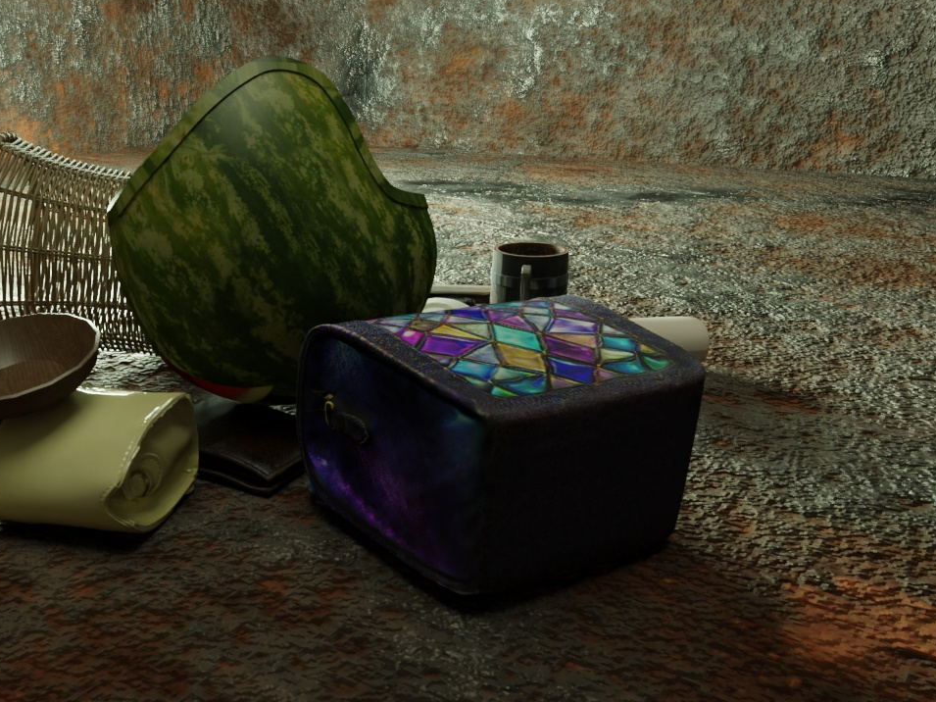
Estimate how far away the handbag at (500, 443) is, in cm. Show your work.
Endpoints: (297, 428), (696, 428)
Real size ≈ 26.0 cm
Size in the image = 696 − 297 = 399 px
Focal length ≈ 900 px
Depth = focal length × real size ÷ size in the image = 900 × 26.0 ÷ 399 = 58.6 cm
